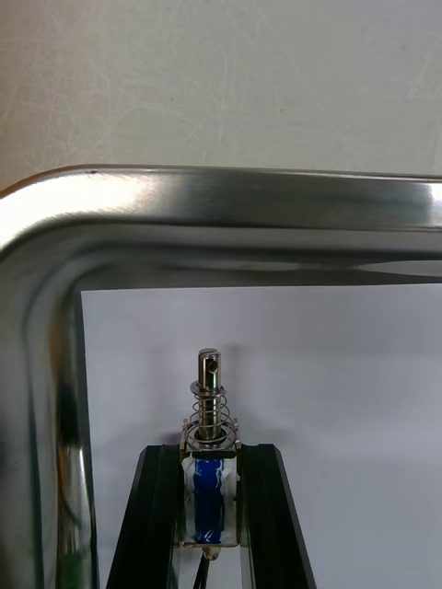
Input: I want to know how far the spot at (x=401, y=515) is from the spot at (x=340, y=93).
A. 19 inches
B. 5 inches
C. 10 inches
Output: B
Input: How far off is the spot at (x=313, y=271) from whoever took this picture?
A. 4 inches
B. 8 inches
Output: A
Input: Where along the depth axis is the spot at (x=423, y=206), counting from the camera?
A. 2 inches
B. 3 inches
Output: B
